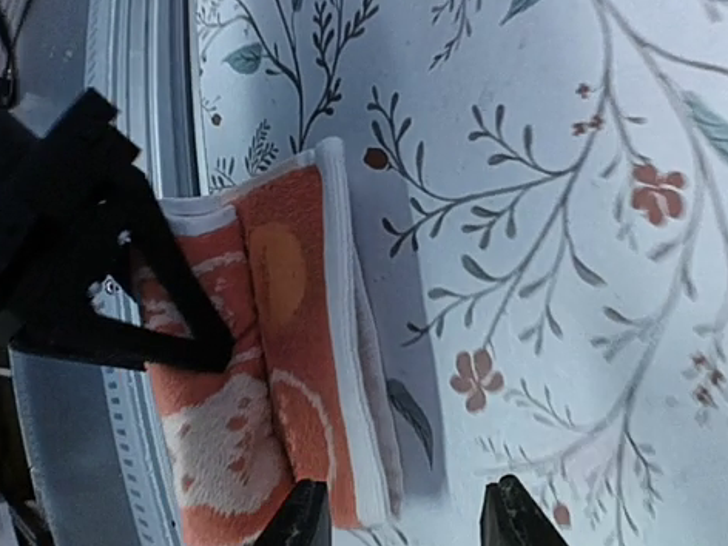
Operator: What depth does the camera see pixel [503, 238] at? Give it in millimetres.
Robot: 142 millimetres.
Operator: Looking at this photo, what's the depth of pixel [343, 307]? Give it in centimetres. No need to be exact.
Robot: 16 centimetres.
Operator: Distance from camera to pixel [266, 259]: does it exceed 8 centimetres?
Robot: Yes.
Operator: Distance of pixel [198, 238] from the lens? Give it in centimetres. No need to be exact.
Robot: 19 centimetres.
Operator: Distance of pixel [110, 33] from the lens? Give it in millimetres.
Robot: 331 millimetres.
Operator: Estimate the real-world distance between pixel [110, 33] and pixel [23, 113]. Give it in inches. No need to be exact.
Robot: 13 inches.
